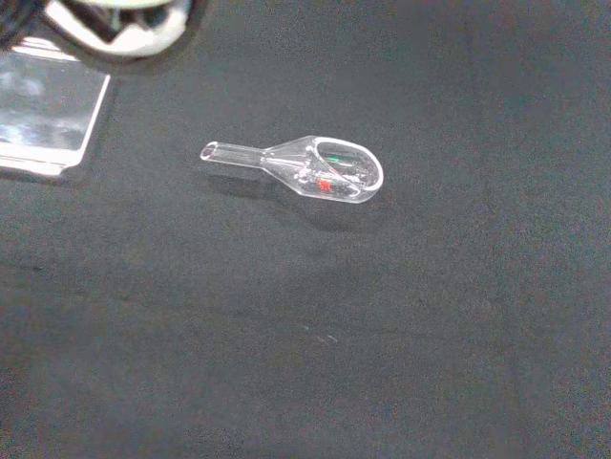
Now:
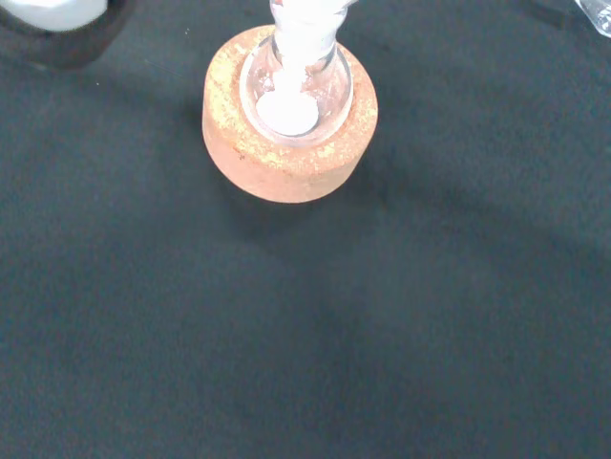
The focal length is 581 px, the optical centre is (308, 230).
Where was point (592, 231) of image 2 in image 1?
[279, 437]
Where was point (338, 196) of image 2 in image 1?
out of view
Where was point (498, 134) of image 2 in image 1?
[169, 342]
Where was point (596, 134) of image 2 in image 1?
[288, 314]
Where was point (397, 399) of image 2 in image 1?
out of view
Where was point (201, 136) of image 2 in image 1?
out of view
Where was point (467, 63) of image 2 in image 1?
[137, 266]
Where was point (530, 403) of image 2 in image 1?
out of view
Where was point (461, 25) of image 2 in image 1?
[133, 224]
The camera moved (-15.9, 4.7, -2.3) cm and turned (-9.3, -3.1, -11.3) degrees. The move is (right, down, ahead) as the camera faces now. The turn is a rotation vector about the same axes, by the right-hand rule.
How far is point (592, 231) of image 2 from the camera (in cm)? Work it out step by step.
In image 1: (279, 437)
Lens distortion: small
With the camera's turn undone = (279, 437) rotated by (9.3, 3.1, 11.3) degrees = (282, 330)
Shift in x = 282 − 592 = -310 px
Pixels from centre = 282 − 308 = -26 px
Depth = (focal length × move right − pixels from centre × move ahead) / shift = (581 × (-15.9) − (-26) × (-2.3)) / (-310) = (-9237.9 − 59.8) / (-310) = -9297.7 / (-310) = 30.0 cm
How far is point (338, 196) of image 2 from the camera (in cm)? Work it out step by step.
In image 1: out of view, so can't triangulate
Estimated depth ≈ 28.0 cm
